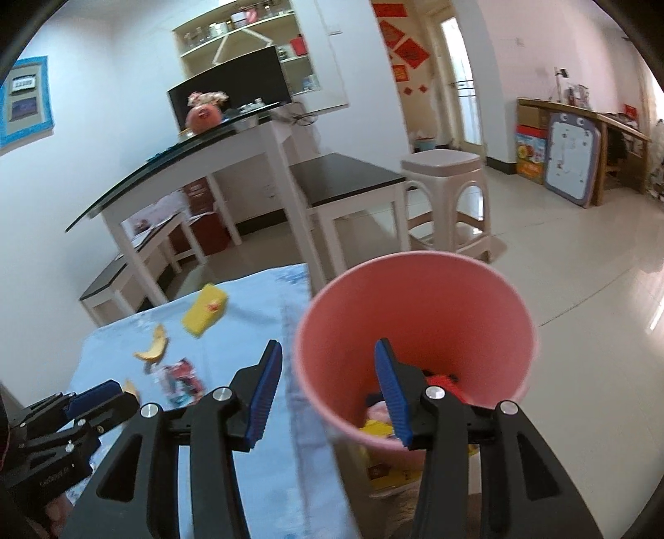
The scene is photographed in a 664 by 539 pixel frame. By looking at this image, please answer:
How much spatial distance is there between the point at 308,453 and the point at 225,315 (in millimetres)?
233

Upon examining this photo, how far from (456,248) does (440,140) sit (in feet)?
8.552

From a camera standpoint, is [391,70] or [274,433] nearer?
[274,433]

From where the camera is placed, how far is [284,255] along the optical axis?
151.2 cm

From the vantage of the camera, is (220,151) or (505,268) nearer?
(220,151)

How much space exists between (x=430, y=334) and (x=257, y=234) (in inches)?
69.30

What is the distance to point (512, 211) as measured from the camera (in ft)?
4.243

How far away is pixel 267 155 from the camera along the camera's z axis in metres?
0.587

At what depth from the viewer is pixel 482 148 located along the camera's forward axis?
79.60 inches

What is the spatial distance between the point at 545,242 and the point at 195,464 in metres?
1.541

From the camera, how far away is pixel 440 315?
30.3 cm

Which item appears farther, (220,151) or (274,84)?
(274,84)

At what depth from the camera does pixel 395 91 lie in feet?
4.621

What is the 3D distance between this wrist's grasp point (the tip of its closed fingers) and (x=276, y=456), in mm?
125

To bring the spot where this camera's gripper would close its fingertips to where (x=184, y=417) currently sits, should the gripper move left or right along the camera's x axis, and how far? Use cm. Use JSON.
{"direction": "left", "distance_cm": 4.8}

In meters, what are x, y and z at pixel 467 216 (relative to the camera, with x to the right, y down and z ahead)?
(0.641, -0.307, 1.050)

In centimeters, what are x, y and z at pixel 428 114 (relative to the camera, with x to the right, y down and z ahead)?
(120.9, -205.9, 248.8)

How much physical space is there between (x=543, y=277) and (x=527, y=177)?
1491 mm

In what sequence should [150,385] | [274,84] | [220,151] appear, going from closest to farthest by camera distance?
[150,385] < [220,151] < [274,84]

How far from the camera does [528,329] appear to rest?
0.552 ft

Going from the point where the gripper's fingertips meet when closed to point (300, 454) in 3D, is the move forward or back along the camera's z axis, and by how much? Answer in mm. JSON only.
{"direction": "forward", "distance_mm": 42}

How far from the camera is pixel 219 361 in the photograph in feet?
0.911

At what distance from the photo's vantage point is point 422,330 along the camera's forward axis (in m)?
0.325

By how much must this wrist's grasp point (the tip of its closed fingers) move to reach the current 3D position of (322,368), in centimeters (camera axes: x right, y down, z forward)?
(-0.9, 5.2, 12.1)

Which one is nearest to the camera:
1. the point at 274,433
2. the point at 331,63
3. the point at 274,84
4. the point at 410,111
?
the point at 274,433

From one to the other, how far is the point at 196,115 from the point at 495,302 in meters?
0.632

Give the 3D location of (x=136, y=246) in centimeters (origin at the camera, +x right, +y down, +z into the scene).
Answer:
(-106.3, -19.3, 110.0)
